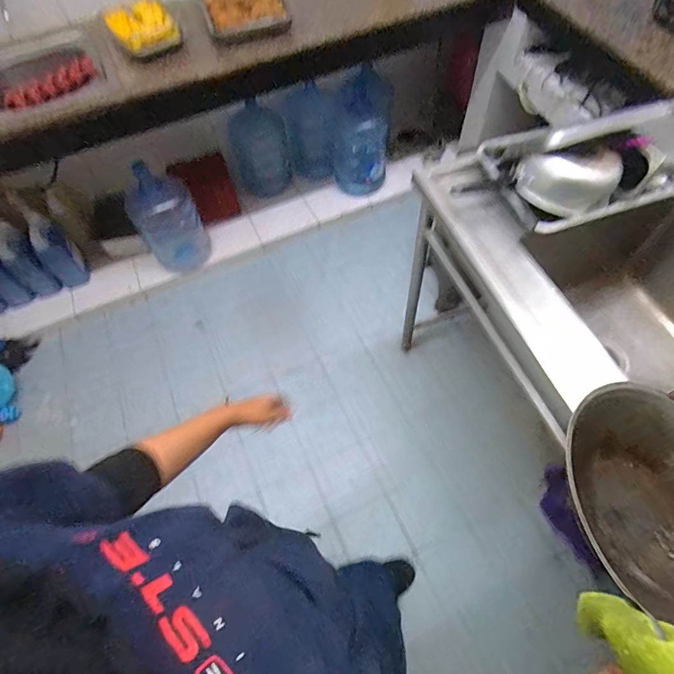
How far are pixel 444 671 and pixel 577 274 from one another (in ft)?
3.796

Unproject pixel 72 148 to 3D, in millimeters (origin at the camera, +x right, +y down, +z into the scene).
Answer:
(-932, -665, 1396)

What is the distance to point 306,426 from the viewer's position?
159.0 cm

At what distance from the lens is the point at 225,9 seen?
1.368 m

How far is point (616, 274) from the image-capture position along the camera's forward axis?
102.7 cm

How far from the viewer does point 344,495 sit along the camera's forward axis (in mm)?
1417

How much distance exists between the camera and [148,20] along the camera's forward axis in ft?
4.221

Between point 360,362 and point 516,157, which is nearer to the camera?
point 516,157

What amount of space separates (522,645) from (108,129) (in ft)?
6.554

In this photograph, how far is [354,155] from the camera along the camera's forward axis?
1.997 meters

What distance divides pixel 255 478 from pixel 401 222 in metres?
1.328

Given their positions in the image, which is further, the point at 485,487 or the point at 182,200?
the point at 182,200

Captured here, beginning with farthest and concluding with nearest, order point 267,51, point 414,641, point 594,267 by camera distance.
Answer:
point 267,51 > point 414,641 > point 594,267

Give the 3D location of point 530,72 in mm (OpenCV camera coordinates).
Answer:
(717, -979, 1467)

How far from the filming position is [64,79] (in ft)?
4.238

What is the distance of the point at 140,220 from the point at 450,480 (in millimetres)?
1690

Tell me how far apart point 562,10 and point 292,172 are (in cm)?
122.2

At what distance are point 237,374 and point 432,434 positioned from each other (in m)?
0.866

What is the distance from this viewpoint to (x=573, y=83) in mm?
1403

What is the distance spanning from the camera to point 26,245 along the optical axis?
5.606 feet

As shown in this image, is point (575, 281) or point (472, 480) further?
point (472, 480)

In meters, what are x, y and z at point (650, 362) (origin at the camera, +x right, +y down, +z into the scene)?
(0.808, 0.067, 1.023)

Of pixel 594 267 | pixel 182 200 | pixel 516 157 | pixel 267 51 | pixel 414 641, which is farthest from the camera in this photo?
pixel 182 200
